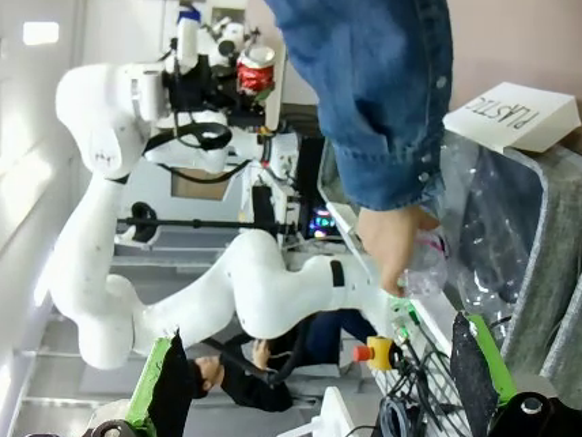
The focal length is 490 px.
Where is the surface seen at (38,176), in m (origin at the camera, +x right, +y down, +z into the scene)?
(-2.238, -0.375, 4.013)

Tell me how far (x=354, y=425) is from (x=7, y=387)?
10.306 ft

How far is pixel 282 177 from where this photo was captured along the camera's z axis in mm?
2091

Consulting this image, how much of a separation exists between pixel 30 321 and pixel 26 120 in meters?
1.707

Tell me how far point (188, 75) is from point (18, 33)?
11.688 ft

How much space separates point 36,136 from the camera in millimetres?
3909

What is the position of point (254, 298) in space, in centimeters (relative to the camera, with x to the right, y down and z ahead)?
(-6.4, 14.2, 87.3)

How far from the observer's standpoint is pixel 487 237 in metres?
0.574

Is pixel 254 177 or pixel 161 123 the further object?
pixel 254 177

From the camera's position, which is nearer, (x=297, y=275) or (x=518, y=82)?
(x=518, y=82)

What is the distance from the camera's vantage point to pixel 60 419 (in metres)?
3.155

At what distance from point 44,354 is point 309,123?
3.034 metres

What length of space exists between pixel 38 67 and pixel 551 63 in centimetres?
437.1

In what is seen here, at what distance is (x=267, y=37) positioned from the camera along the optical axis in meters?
2.127

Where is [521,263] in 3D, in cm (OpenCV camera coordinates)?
(26.0, 5.0, 51.8)

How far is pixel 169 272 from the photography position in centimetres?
515.4

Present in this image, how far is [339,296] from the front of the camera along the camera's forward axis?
3.120 feet

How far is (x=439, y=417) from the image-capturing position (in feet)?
2.987

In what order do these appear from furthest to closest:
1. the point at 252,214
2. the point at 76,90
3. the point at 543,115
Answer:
the point at 252,214, the point at 76,90, the point at 543,115

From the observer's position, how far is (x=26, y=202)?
12.250 ft

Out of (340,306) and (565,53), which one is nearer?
(565,53)

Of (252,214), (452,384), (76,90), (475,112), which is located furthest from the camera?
(252,214)

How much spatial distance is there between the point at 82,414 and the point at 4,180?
71.89 inches
